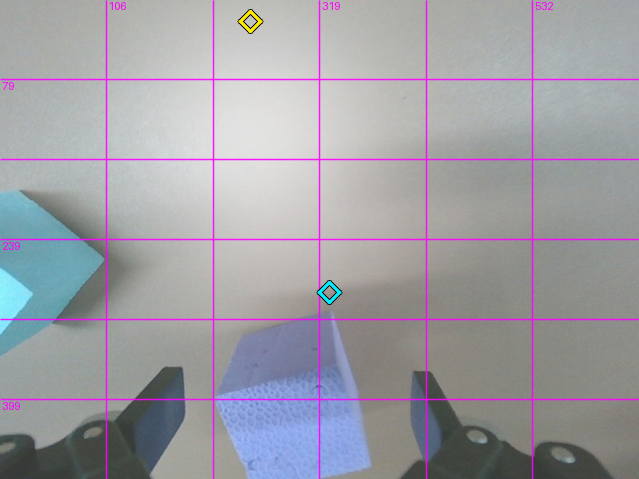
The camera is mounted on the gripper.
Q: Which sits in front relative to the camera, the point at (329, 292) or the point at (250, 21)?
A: point at (250, 21)
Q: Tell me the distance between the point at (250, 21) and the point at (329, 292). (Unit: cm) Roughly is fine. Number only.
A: 16
